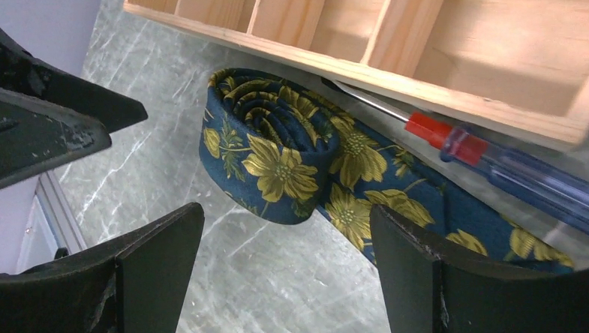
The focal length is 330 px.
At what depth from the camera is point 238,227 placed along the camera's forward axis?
0.258 m

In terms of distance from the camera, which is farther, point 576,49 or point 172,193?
point 172,193

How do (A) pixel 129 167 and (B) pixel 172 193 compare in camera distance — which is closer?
(B) pixel 172 193

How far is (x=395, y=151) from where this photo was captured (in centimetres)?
17.7

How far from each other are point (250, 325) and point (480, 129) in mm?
209

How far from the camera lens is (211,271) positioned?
0.278m

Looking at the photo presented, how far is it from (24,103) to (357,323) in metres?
0.205

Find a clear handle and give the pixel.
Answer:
(454, 144)

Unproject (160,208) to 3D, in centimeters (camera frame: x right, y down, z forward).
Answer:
(-13.4, 4.2, 32.6)

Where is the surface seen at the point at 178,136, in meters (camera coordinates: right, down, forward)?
(-0.110, -0.028, 0.310)

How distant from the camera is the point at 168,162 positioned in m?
0.318

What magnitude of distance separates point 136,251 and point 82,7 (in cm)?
45.4

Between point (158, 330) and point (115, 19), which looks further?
point (115, 19)

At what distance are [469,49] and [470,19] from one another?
0.049 feet

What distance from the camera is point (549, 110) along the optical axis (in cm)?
14.0

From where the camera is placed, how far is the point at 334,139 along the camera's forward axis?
0.177 metres

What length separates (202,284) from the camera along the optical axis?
11.22 inches

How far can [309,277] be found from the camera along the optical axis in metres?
0.218
